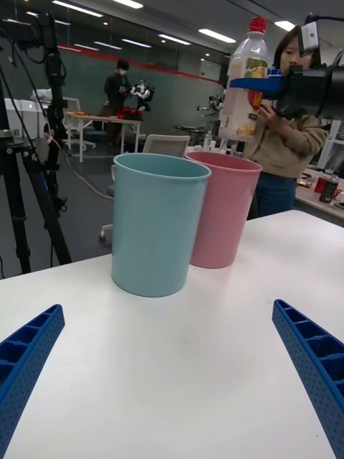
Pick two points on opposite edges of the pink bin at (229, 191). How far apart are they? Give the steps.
True size: about 23.6 cm
Edges: (223, 155), (223, 267)
Size in pixels = 267 - 155 = 112 px
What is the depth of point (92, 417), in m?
0.28
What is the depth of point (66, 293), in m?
0.44
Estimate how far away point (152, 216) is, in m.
0.39
